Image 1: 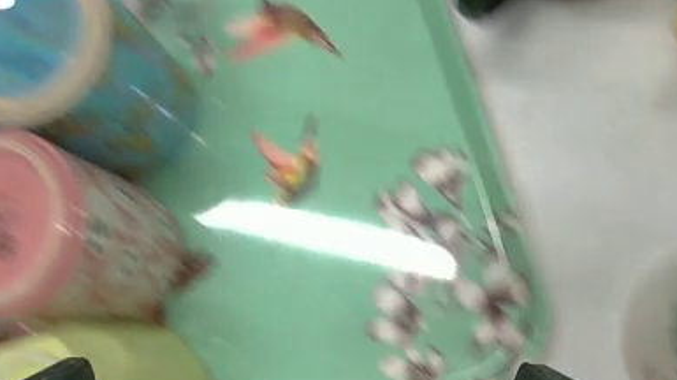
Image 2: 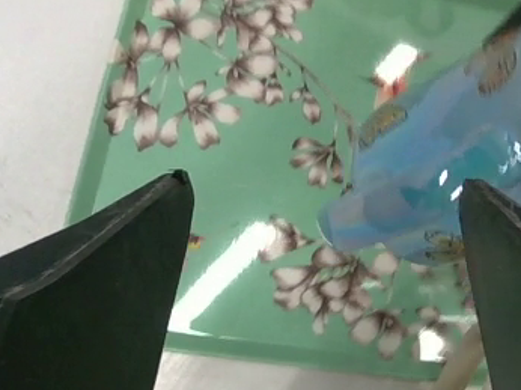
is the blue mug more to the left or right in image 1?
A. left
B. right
A
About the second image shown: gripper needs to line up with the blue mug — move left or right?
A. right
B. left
A
